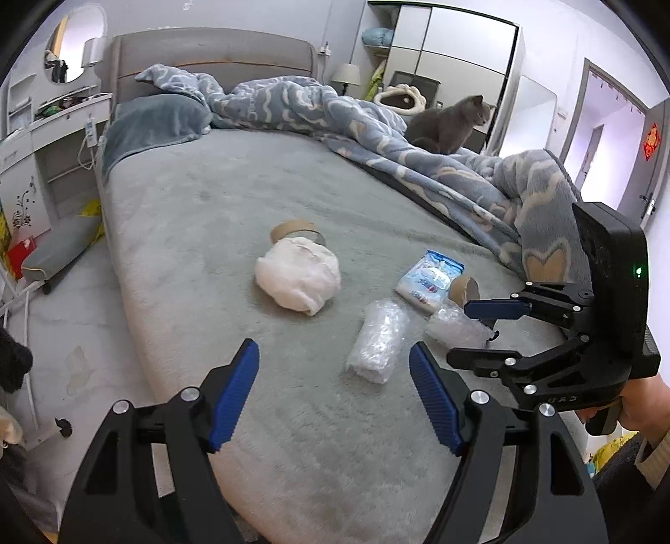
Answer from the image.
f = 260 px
The camera is separated from the surface at (x=519, y=273) by 13.6 inches.
Looking at the surface at (x=311, y=388) and the surface at (x=253, y=363), what sits nearer the lens is the surface at (x=253, y=363).
Relative to the camera, the surface at (x=194, y=132) sits at a depth of 26.6 inches.
The image puts the surface at (x=255, y=206) at a depth of 14.1 inches.
The scene depth at the surface at (x=216, y=340) is 7.7 inches.
The surface at (x=253, y=363) and the surface at (x=255, y=206) sit about 11.8 inches from each other.
The camera is separated from the surface at (x=331, y=387) by 7.0 inches.
